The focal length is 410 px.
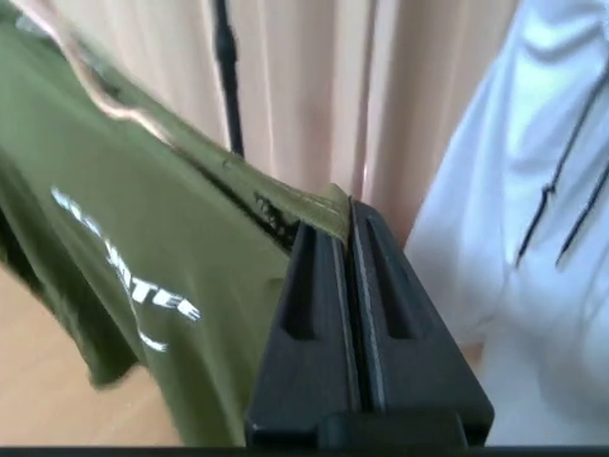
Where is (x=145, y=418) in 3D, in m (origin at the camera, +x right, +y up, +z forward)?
(-0.400, -0.478, 1.036)

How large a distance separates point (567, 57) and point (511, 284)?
11.11 inches

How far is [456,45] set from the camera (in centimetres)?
61.8

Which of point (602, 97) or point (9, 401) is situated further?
point (9, 401)

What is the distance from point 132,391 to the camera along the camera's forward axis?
3.567ft

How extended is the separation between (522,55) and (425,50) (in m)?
0.219

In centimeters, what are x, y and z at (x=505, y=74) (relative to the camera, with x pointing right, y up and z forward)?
(24.0, 18.4, 48.6)

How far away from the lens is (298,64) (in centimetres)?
79.9

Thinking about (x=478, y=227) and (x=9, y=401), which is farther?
(x=9, y=401)

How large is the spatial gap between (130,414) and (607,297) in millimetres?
1068

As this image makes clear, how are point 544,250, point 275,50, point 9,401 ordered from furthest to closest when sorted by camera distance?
point 9,401 > point 275,50 > point 544,250

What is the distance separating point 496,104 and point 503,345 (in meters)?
0.332

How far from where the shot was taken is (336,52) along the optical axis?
70.2 cm

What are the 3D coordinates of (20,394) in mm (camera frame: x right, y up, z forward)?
(-748, -438, 1089)

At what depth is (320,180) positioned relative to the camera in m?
1.001

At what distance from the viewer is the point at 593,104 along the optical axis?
36.0cm

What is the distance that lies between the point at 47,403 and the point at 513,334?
112.4cm

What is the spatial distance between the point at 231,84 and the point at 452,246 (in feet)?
1.469

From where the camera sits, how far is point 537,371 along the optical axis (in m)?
0.536

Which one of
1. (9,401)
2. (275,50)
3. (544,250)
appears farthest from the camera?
(9,401)

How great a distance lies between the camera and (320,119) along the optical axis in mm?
884

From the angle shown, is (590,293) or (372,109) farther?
(372,109)

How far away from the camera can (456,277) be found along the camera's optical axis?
689mm
